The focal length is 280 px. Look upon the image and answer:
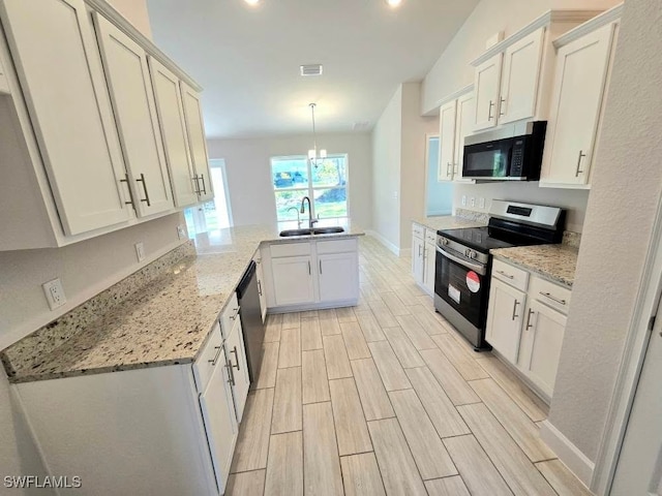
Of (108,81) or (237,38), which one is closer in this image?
(108,81)

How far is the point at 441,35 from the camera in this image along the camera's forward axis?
3584 mm

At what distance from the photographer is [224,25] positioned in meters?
3.05

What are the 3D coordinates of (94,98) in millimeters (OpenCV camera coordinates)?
(-982, -621, 1183)

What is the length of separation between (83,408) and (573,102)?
10.1 ft

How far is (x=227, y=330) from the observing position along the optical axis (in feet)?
5.23

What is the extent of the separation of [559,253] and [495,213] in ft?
3.08

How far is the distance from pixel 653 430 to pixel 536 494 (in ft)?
2.04

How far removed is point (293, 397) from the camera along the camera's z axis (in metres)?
2.08

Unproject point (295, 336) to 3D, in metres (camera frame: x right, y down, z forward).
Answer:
(-0.36, 0.89, 2.86)

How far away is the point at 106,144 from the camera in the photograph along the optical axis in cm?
123

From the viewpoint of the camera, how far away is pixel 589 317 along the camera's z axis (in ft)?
4.46

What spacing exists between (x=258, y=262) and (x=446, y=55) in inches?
146

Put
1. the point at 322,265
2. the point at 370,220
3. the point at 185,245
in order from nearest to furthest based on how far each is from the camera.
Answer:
the point at 185,245 < the point at 322,265 < the point at 370,220

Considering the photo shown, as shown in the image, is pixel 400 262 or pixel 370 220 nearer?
pixel 400 262

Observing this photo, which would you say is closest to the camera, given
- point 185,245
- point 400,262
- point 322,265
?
point 185,245

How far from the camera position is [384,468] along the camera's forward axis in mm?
1557

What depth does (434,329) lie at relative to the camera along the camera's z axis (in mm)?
2863

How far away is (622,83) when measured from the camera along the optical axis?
3.76 ft

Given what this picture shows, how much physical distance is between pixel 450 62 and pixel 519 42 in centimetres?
185

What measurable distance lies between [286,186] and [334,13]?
4.25 metres

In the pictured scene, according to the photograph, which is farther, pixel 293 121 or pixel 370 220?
pixel 370 220

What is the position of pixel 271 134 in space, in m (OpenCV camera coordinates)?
(-1.34, -2.56, 6.43)
